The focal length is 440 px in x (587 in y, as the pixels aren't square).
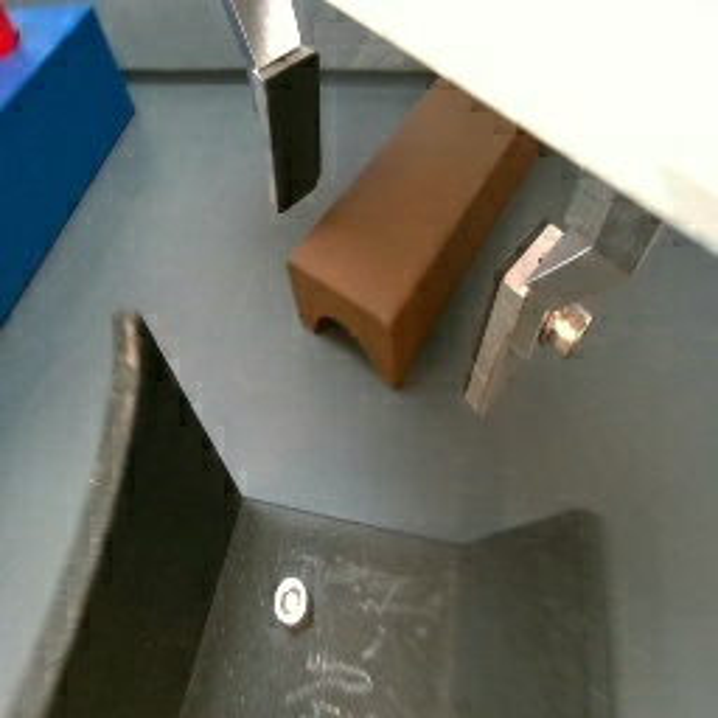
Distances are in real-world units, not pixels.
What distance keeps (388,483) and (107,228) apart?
0.19 metres

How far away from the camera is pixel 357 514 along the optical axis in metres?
0.14

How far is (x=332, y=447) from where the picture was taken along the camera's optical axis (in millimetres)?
158

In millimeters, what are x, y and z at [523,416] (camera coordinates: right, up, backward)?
(61, -14, -154)

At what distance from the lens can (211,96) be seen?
28.7 centimetres

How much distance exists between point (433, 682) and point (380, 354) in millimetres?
78

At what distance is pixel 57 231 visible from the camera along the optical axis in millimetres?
236

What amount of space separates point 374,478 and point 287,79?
0.10 m

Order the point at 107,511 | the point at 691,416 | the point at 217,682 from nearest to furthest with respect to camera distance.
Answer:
the point at 107,511, the point at 217,682, the point at 691,416

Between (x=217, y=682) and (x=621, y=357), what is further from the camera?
(x=621, y=357)

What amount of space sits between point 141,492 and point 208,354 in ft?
0.31

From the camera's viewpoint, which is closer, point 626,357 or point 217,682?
point 217,682

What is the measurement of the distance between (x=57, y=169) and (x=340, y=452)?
7.89 inches

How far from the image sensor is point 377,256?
157mm

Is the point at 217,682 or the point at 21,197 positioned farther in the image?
the point at 21,197

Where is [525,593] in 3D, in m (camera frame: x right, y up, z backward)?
(0.042, -0.042, -0.104)

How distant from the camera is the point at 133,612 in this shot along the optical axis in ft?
0.31

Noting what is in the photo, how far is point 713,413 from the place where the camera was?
146 millimetres

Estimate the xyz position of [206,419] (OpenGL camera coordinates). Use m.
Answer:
(-0.056, -0.017, -0.170)

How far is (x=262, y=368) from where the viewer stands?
0.584 feet

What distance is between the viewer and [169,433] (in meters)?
0.10

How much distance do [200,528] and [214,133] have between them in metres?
0.20

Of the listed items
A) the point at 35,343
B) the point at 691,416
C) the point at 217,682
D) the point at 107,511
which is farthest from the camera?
the point at 35,343
